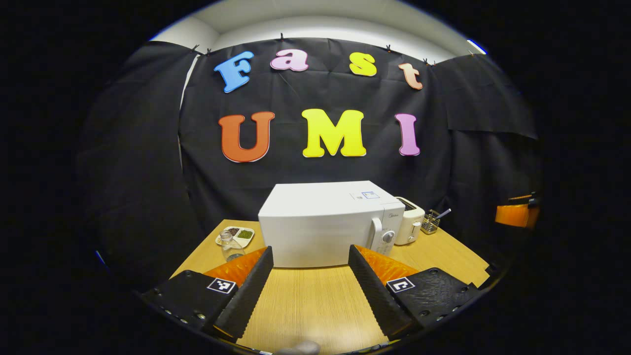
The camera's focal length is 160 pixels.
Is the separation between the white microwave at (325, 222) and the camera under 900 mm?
yes

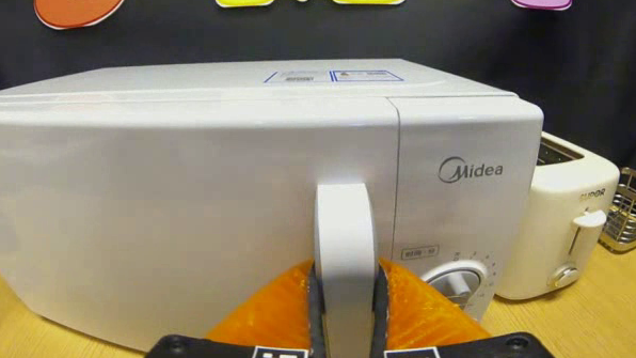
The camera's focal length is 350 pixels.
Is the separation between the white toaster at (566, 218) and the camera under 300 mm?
yes

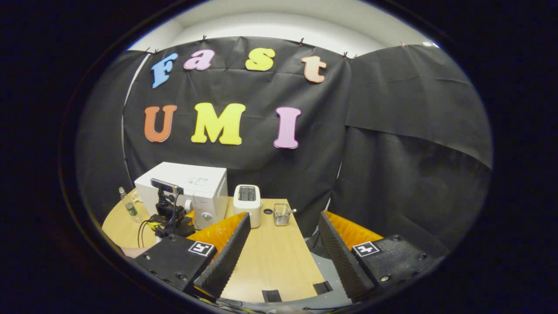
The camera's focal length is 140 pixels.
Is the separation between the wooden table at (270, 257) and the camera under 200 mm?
no

